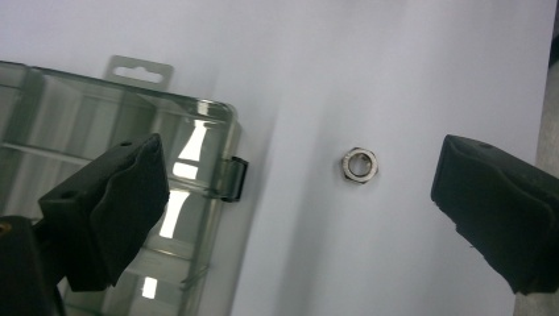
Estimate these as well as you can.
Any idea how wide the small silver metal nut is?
My estimate is 2.2 centimetres.
